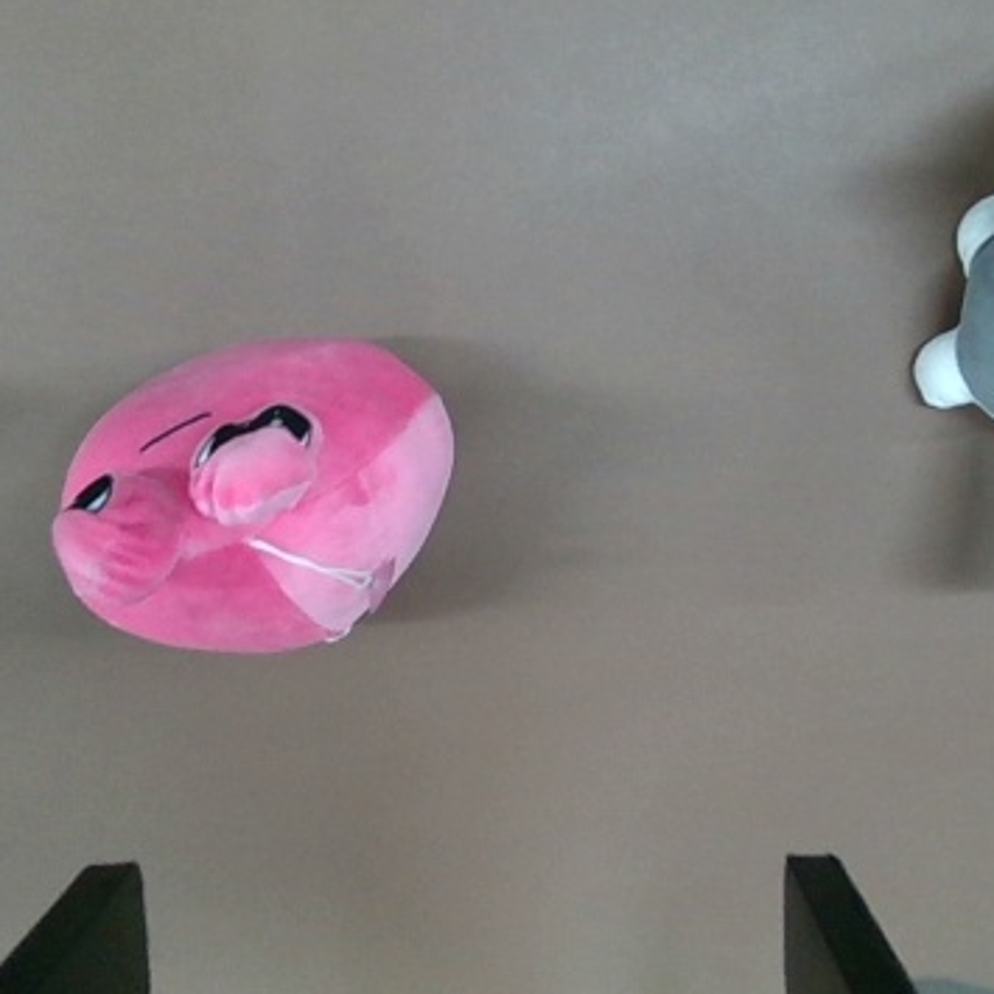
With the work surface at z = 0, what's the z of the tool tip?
42.9 cm
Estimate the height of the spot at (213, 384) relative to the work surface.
11.5 cm
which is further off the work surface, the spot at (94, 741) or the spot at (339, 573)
the spot at (339, 573)
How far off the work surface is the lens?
57.4 cm
